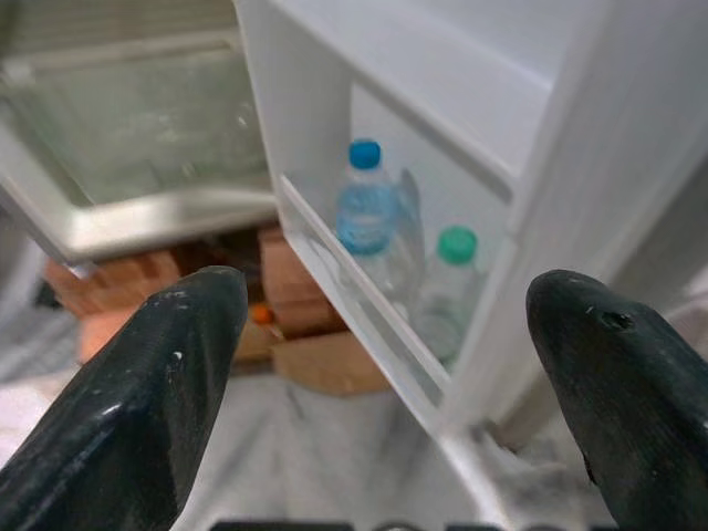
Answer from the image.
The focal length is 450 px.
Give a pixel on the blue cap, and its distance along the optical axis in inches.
(x=364, y=155), 15.4 in
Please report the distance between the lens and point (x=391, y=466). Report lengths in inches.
about 27.9 in
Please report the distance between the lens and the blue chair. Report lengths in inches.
blue chair not visible
